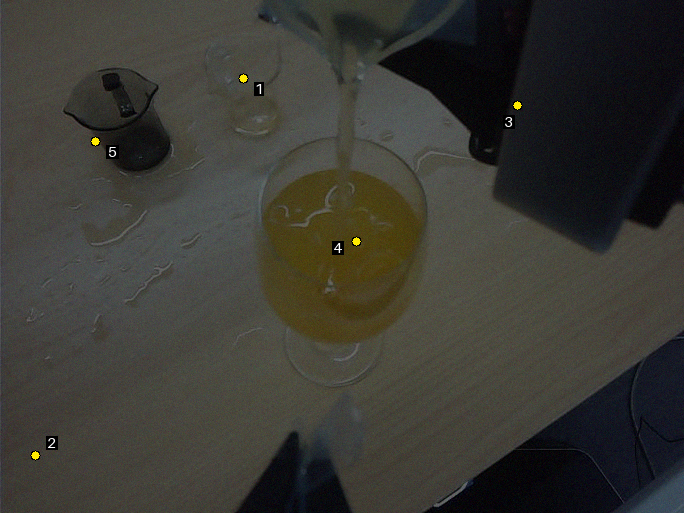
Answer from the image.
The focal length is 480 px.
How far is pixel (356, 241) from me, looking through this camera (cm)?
19.8 cm.
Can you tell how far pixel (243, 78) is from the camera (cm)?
45.4 cm.
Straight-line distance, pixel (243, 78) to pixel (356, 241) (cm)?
31.9 cm.
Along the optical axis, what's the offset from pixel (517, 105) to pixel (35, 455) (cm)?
24.4 cm.
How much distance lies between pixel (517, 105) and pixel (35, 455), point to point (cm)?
37.2 cm.
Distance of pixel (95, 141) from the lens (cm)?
41.8 cm.
